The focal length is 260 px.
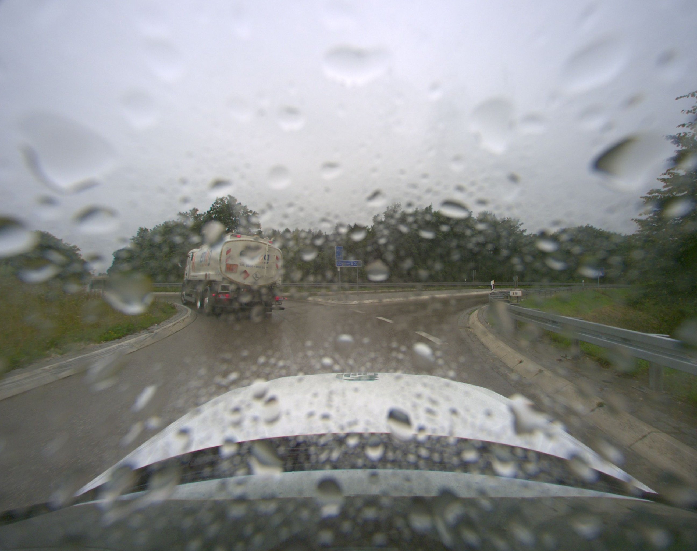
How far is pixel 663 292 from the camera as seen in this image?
22.1ft

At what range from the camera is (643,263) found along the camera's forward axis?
692cm

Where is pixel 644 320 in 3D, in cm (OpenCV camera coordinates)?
(939, 147, 840)

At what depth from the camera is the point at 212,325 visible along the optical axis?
8624mm

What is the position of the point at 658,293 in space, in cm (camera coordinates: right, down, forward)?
(801, 52, 685)

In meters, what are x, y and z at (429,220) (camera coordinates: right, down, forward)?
(11.51, -7.99, 39.65)

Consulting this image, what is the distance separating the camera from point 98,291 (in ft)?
41.1

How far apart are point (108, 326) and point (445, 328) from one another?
8.66 m

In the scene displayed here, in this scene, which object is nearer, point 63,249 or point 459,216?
point 459,216

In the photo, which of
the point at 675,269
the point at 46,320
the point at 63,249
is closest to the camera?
the point at 46,320

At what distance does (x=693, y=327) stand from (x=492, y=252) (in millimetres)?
40611

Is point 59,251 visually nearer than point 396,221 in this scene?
No

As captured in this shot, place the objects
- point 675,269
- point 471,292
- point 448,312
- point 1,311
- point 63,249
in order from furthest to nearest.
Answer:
point 63,249 → point 471,292 → point 448,312 → point 675,269 → point 1,311

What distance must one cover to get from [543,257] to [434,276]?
2727 centimetres

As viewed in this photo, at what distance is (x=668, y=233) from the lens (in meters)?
5.77

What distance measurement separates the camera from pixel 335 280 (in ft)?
58.9

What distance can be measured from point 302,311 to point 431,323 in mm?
4813

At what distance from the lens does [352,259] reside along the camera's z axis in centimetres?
1841

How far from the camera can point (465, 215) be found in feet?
132

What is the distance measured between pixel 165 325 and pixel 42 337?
227cm

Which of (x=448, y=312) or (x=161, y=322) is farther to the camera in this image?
(x=448, y=312)

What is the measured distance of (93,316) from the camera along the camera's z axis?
25.3 feet

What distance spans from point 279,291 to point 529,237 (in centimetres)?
4818
